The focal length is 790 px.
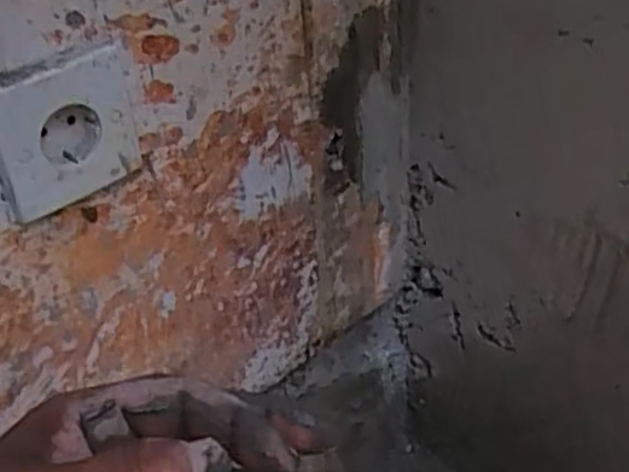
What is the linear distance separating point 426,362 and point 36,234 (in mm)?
506

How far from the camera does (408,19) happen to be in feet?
2.12

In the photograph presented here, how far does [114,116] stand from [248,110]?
11.8cm

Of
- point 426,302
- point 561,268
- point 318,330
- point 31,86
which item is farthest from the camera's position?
point 426,302

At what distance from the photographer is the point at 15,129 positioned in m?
0.45

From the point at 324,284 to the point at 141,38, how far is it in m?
0.31

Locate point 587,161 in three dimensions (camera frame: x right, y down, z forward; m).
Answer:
(0.210, -0.058, 0.604)

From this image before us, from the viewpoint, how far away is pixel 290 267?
0.68m

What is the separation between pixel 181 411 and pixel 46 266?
26.4 cm

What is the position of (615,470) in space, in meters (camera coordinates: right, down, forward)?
(0.298, 0.232, 0.774)

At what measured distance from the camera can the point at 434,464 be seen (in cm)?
94.5

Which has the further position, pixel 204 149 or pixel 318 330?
pixel 318 330

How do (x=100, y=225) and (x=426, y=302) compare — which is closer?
(x=100, y=225)

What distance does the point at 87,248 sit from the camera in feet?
1.71

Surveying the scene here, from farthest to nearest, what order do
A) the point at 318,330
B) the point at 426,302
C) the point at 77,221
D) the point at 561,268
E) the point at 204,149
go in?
the point at 426,302 → the point at 318,330 → the point at 561,268 → the point at 204,149 → the point at 77,221

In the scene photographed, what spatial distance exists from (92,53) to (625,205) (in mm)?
399

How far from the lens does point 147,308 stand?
0.58 m

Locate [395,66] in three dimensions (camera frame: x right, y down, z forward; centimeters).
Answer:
(6.7, -14.1, 65.7)

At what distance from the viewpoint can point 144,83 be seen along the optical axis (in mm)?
501

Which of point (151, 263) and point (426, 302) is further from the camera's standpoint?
point (426, 302)

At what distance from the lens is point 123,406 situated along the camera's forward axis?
275 millimetres

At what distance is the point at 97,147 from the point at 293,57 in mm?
171

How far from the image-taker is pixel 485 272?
2.431ft
